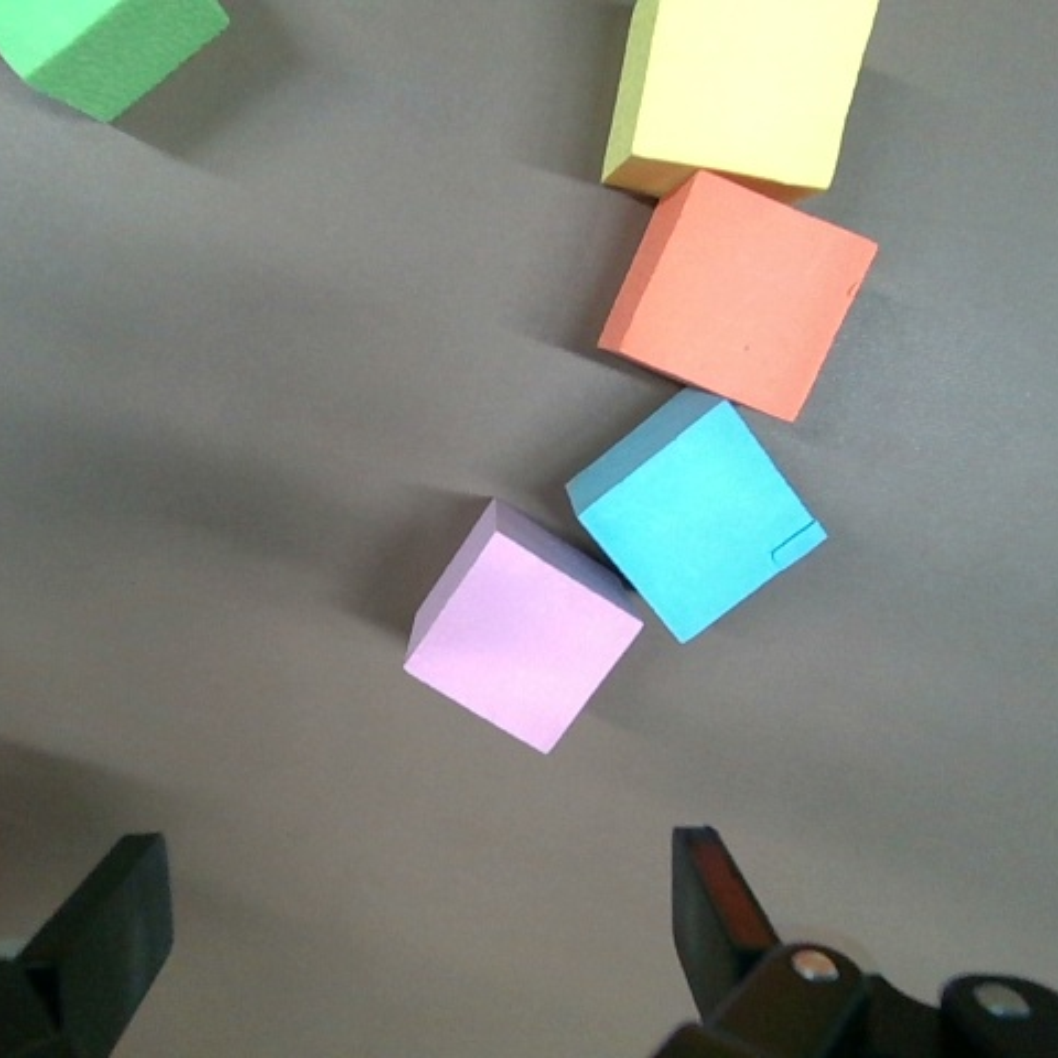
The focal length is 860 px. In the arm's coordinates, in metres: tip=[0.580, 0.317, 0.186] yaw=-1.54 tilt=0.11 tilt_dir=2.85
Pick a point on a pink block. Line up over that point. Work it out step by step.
Pink block: at (525, 622)
Where the gripper would land: (456, 625)
Gap right in the picture ≈ 0.023 m
Gap up in the picture ≈ 0.000 m
Picture right, in the arm's axes = (cos(yaw), sin(yaw)) = (cos(-1.54), sin(-1.54)) = (0.031, -1.000)
Picture up, in the arm's axes = (-sin(yaw), cos(yaw)) = (1.000, 0.031)
Move = gap right · picture right + gap up · picture up = 0.023 · (0.031, -1.000) + 0.000 · (1.000, 0.031) = (0.001, -0.023) m
Target = tip + move = (0.580, 0.317) + (0.001, -0.023) = (0.581, 0.294) m
Length of the move = √(0.001² + (-0.023)²) = 0.023 m
Lined up before the move (within 0.02 m)? 0.023 ≥ 0.02, so no
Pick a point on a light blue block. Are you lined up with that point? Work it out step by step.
Light blue block: at (686, 505)
Where the gripper would land: (456, 625)
Gap right in the picture ≈ 0.076 m
Gap up in the picture ≈ 0.040 m
Picture right, in the arm's axes = (cos(yaw), sin(yaw)) = (cos(-1.54), sin(-1.54)) = (0.031, -1.000)
Picture up, in the arm's axes = (-sin(yaw), cos(yaw)) = (1.000, 0.031)
Move = gap right · picture right + gap up · picture up = 0.076 · (0.031, -1.000) + 0.040 · (1.000, 0.031) = (0.042, -0.075) m
Target = tip + move = (0.580, 0.317) + (0.042, -0.075) = (0.622, 0.242) m
Length of the move = √(0.042² + (-0.075)²) = 0.086 m
Lined up (within 0.02 m)? 0.086 ≥ 0.02, so no
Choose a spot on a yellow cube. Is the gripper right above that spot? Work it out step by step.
Yellow cube: at (735, 87)
Where the gripper would land: (456, 625)
Gap right in the picture ≈ 0.085 m
Gap up in the picture ≈ 0.166 m
Picture right, in the arm's axes = (cos(yaw), sin(yaw)) = (cos(-1.54), sin(-1.54)) = (0.031, -1.000)
Picture up, in the arm's axes = (-sin(yaw), cos(yaw)) = (1.000, 0.031)
Move = gap right · picture right + gap up · picture up = 0.085 · (0.031, -1.000) + 0.166 · (1.000, 0.031) = (0.169, -0.080) m
Target = tip + move = (0.580, 0.317) + (0.169, -0.080) = (0.749, 0.237) m
Length of the move = √(0.169² + (-0.080)²) = 0.187 m
Lined up (within 0.02 m)? 0.187 ≥ 0.02, so no
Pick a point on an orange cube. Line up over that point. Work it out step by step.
Orange cube: at (741, 287)
Where the gripper would land: (456, 625)
Gap right in the picture ≈ 0.090 m
Gap up in the picture ≈ 0.109 m
Picture right, in the arm's axes = (cos(yaw), sin(yaw)) = (cos(-1.54), sin(-1.54)) = (0.031, -1.000)
Picture up, in the arm's axes = (-sin(yaw), cos(yaw)) = (1.000, 0.031)
Move = gap right · picture right + gap up · picture up = 0.090 · (0.031, -1.000) + 0.109 · (1.000, 0.031) = (0.112, -0.087) m
Target = tip + move = (0.580, 0.317) + (0.112, -0.087) = (0.692, 0.230) m
Length of the move = √(0.112² + (-0.087)²) = 0.142 m
Lined up before the move (within 0.02 m)? 0.142 ≥ 0.02, so no
